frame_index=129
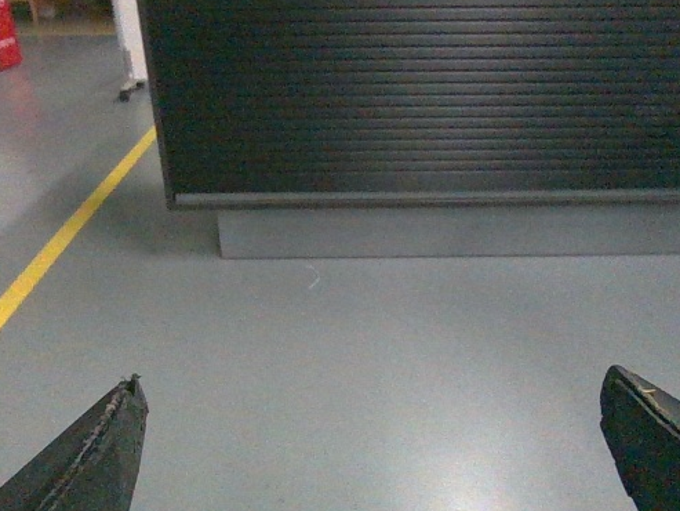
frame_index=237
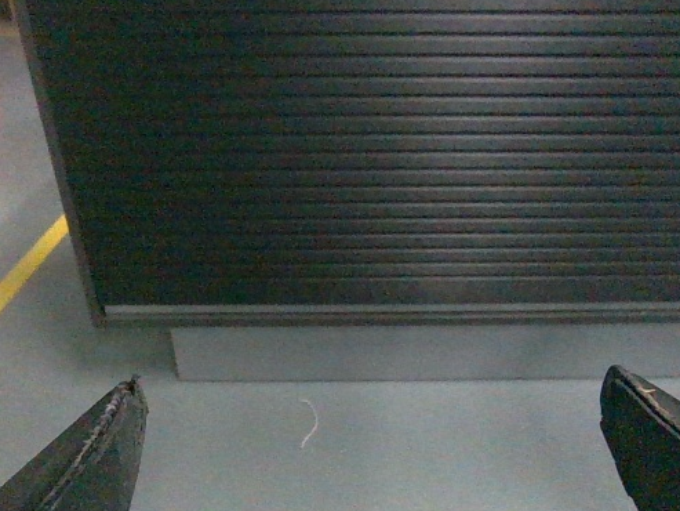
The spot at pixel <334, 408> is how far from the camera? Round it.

0.88 meters

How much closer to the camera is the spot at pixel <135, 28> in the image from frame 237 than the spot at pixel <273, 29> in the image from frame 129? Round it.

0.41 meters

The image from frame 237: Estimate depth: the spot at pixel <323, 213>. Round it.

0.73 meters

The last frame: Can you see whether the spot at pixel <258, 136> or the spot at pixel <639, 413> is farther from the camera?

the spot at pixel <258, 136>

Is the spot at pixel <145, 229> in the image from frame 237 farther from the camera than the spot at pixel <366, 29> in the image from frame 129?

no

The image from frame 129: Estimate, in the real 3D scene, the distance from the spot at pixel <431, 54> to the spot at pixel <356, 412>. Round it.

0.67 meters

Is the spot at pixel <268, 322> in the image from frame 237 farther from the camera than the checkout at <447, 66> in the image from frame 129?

no

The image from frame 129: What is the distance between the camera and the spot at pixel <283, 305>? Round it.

1.15 meters

